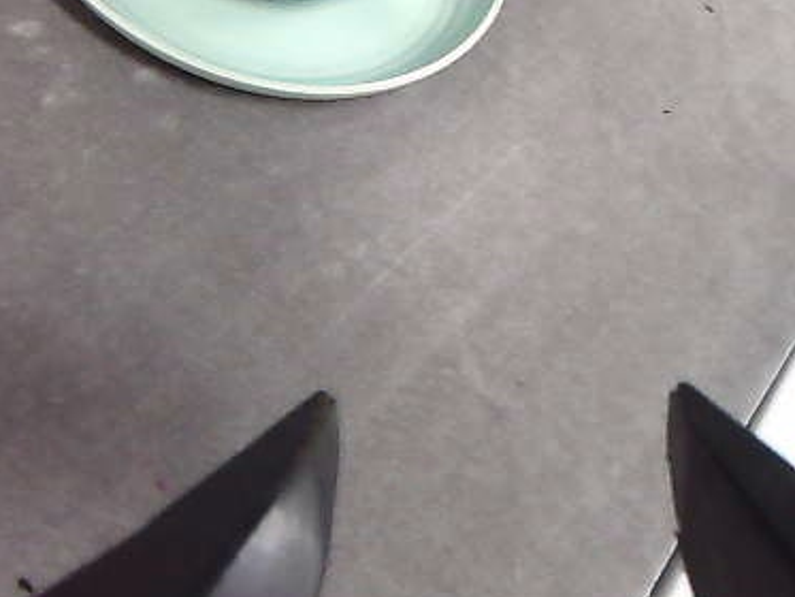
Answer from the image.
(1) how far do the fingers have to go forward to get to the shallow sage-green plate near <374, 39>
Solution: 296 mm.
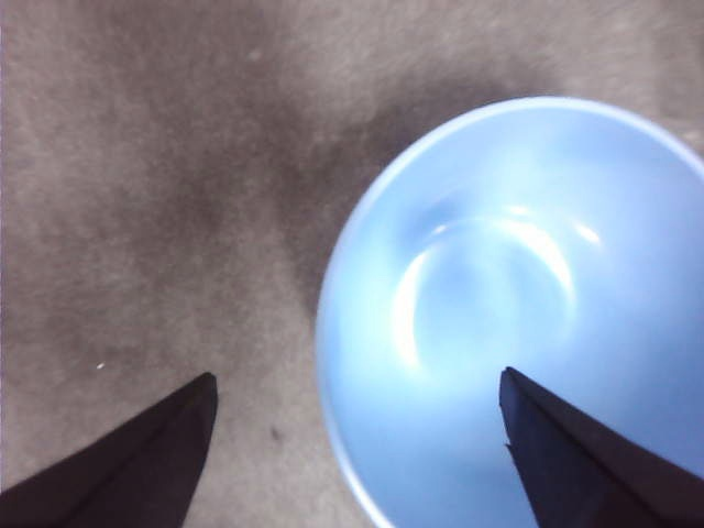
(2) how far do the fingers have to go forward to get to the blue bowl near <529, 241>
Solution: 67 mm.
